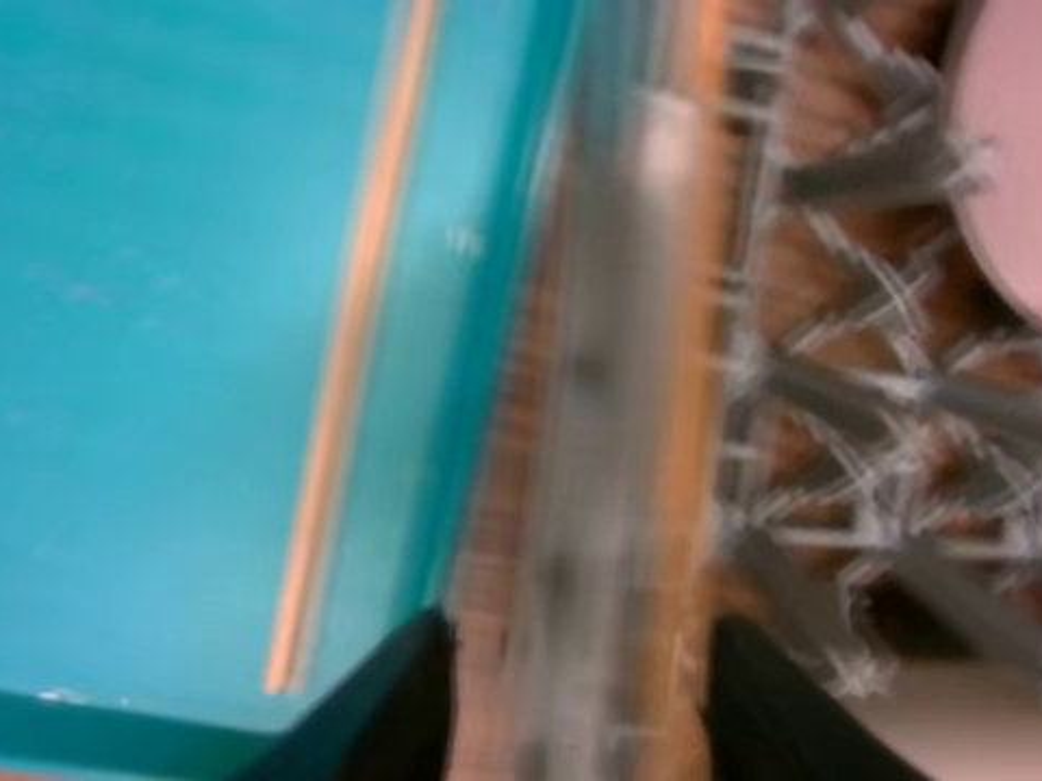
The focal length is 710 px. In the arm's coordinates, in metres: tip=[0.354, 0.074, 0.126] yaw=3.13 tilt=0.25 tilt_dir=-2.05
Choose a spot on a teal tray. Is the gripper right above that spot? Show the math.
Teal tray: pixel (129, 133)
Spot straight below the gripper: (533, 416)
Error right in the image ≈ -0.112 m
Error up in the image ≈ 0.084 m
Image right, in the arm's axes = (cos(yaw), sin(yaw)) = (cos(3.13), sin(3.13)) = (-1.000, 0.012)
Image up, in the arm's axes = (-sin(yaw), cos(yaw)) = (-0.012, -1.000)
Move = error right × image right + error up × image up = -0.112 × (-1.000, 0.012) + 0.084 × (-0.012, -1.000) = (0.111, -0.085) m
Goal = tip + move = (0.354, 0.074) + (0.111, -0.085) = (0.465, -0.011) m
Length of the move = √(0.111² + (-0.085)²) = 0.140 m
Lined up (within 0.02 m)? 0.140 ≥ 0.02, so no
